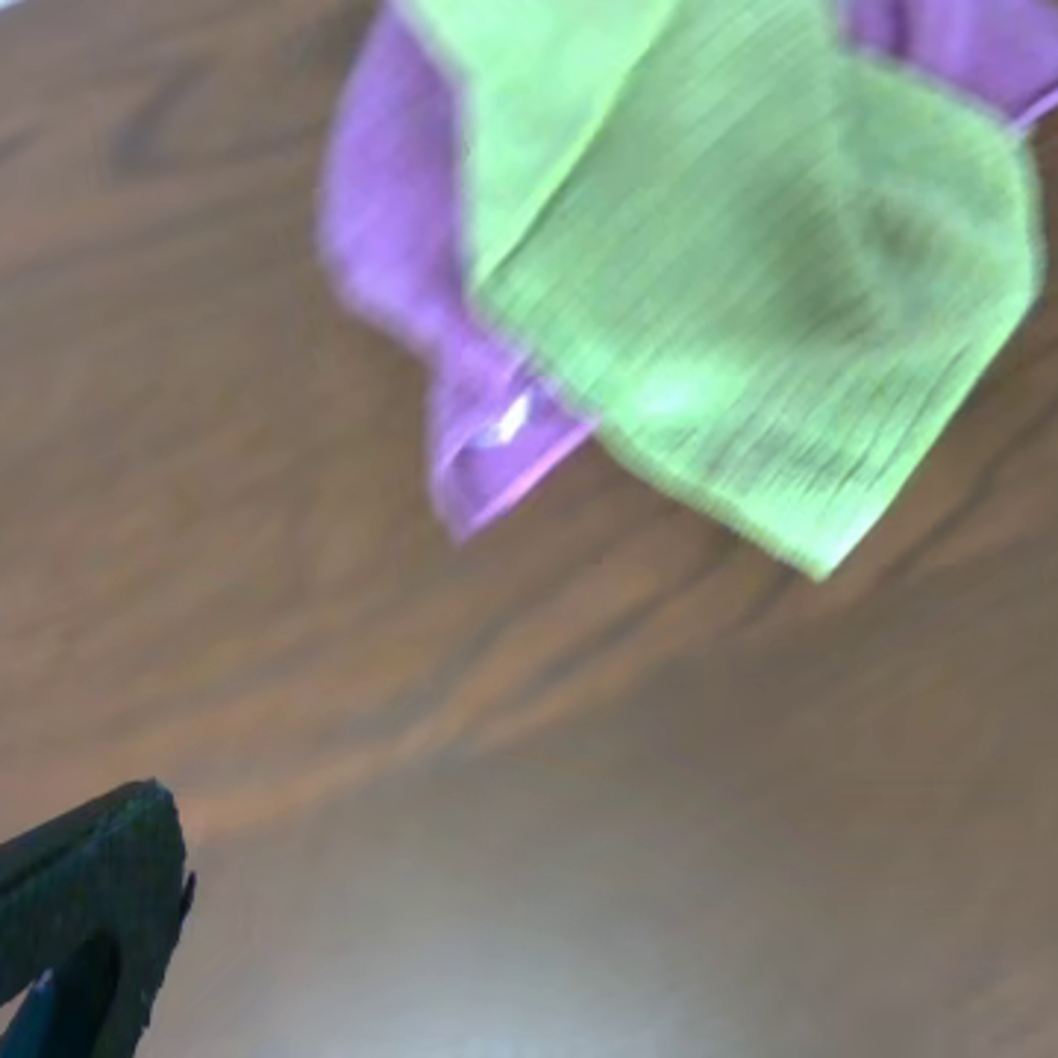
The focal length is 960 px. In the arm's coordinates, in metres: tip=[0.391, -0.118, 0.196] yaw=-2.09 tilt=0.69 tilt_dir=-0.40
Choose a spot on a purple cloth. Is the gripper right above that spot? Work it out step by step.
Purple cloth: at (1018, 54)
Where the gripper would land: (713, 805)
Gap right in the picture ≈ 0.107 m
Gap up in the picture ≈ 0.241 m
Picture right, in the arm's axes = (cos(yaw), sin(yaw)) = (cos(-2.09), sin(-2.09)) = (-0.496, -0.868)
Picture up, in the arm's axes = (-sin(yaw), cos(yaw)) = (0.868, -0.496)
Move = gap right · picture right + gap up · picture up = 0.107 · (-0.496, -0.868) + 0.241 · (0.868, -0.496) = (0.156, -0.212) m
Target = tip + move = (0.391, -0.118) + (0.156, -0.212) = (0.547, -0.330) m
Distance to move = √(0.156² + (-0.212)²) = 0.263 m
Lined up (within 0.02 m)? 0.263 ≥ 0.02, so no
